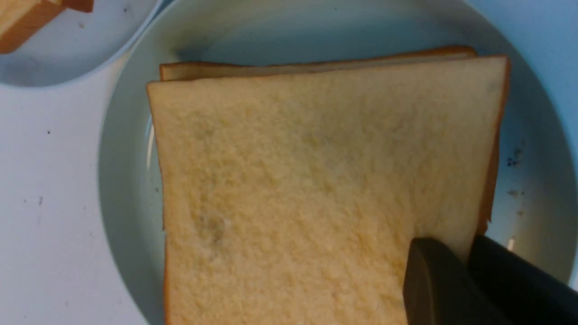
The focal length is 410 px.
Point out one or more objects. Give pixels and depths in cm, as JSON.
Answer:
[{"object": "top slice", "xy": [293, 180], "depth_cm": 13.0}]

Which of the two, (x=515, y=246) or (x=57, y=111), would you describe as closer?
(x=515, y=246)

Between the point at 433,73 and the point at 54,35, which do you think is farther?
the point at 54,35

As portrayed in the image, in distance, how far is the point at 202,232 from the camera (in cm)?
14.4

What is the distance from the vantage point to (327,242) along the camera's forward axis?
12.8 centimetres

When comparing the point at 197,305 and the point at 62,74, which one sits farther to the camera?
the point at 62,74

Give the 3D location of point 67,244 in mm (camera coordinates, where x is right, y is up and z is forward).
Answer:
(-126, -43, 229)

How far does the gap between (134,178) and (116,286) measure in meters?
0.071

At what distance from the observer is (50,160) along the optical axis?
0.222 metres

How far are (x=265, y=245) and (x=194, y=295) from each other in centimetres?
3.4

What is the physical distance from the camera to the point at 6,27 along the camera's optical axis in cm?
18.4

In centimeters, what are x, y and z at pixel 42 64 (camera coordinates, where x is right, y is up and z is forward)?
(-12.0, 5.0, 19.8)

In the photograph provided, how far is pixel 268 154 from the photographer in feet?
0.435

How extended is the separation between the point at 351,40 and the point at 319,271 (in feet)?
0.281

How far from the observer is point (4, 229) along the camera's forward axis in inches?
9.62

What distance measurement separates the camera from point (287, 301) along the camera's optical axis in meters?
0.134

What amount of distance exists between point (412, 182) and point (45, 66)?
18.1cm

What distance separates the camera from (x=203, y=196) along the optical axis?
14.2 centimetres
